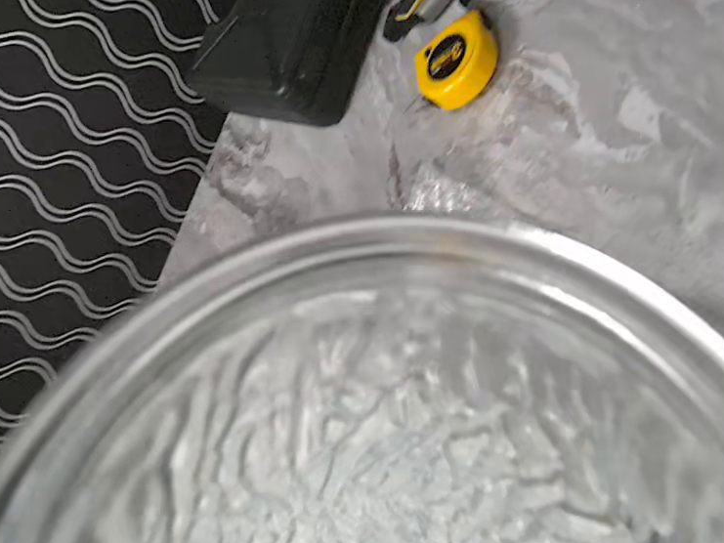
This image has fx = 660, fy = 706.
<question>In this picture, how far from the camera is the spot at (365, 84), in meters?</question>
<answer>0.547</answer>
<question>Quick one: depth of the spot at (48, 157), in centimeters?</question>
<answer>69.2</answer>
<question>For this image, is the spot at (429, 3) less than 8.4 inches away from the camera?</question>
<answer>no</answer>
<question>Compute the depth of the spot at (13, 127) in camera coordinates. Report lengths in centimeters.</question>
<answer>66.5</answer>
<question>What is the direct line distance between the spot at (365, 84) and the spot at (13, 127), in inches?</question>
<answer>14.3</answer>
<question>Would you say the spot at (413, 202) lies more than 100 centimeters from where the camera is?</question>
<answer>no</answer>
